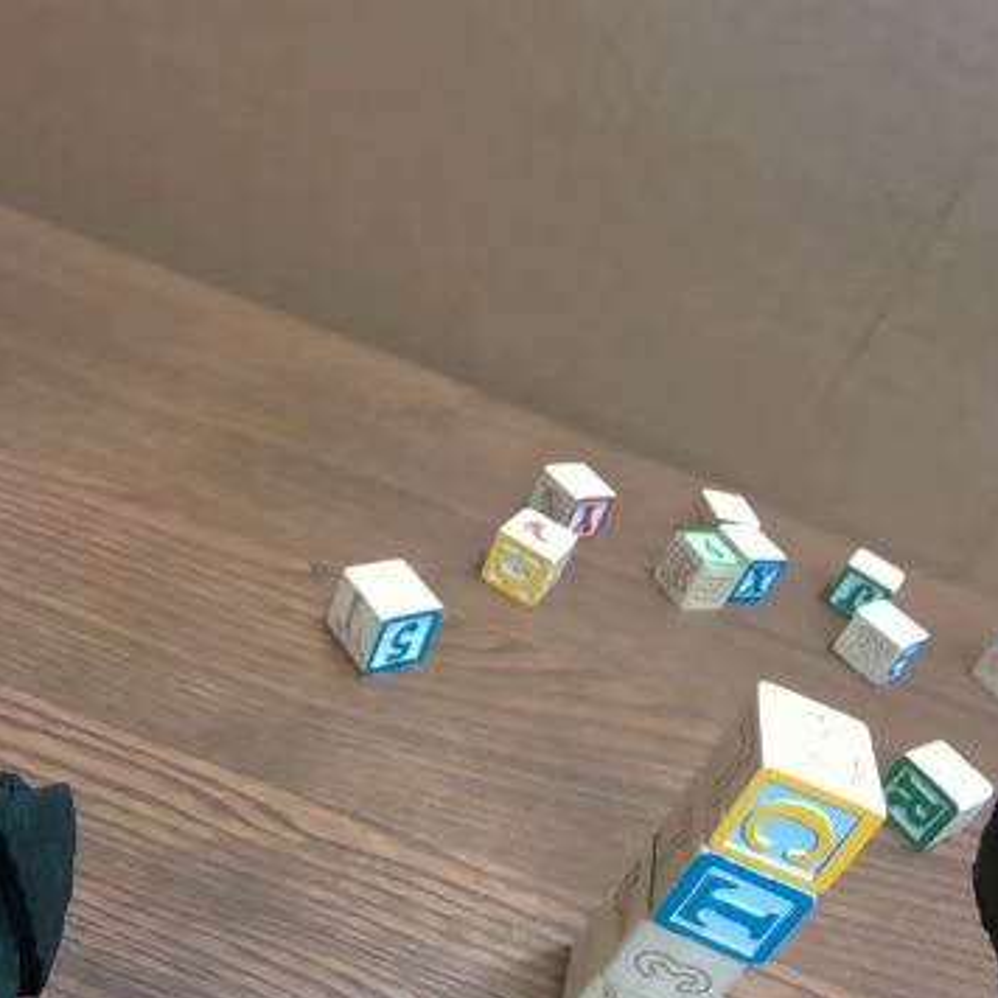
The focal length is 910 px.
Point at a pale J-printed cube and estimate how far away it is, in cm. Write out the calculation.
Position in the image: (385, 615)
Edges: (345, 570), (421, 660)
Apparent size = √((421 - 345)² + (660 - 570)²) = 118 px
True size ≈ 4.7 cm
Distance = focal length · true size / apparent size = 910 · 4.7 / 118 = 36.2 cm
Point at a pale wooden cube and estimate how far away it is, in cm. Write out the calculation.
Position in the image: (573, 494)
Edges: (541, 475), (608, 516)
Apparent size = √((608 - 541)² + (516 - 475)²) = 79 px
True size ≈ 4.3 cm
Distance = focal length · true size / apparent size = 910 · 4.3 / 79 = 49.5 cm
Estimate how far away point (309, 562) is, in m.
0.400
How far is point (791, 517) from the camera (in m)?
0.632
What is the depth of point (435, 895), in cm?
28.2
